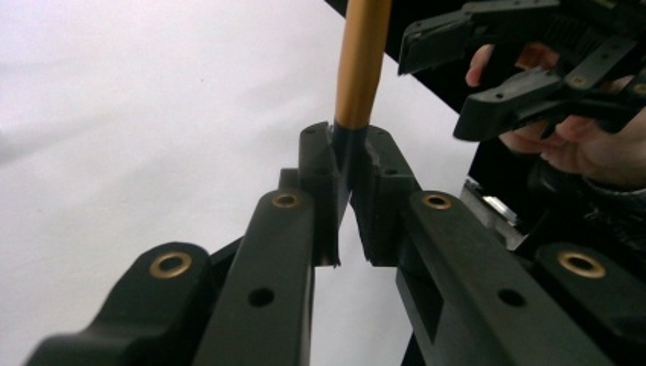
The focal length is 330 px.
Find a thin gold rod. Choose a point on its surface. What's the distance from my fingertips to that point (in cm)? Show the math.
Where the fingertips would meet: at (337, 168), depth ~ 10.8 cm
Thin gold rod: at (361, 22), depth ~ 7.8 cm
Forward = object depth - fingertip depth = 7.8 - 10.8 = -3.0 cm
Right of the fingertips ~ 0.5 cm
Down from the fingertips ~ -3.4 cm
Straight-line distance = sqrt(forward**2 + right**2 + down**2) = sqrt((-3.0)**2 + 0.5**2 + (-3.4)**2) = 4.6 cm
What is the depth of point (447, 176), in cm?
38.7
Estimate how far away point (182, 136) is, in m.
0.242
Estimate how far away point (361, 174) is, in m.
0.101
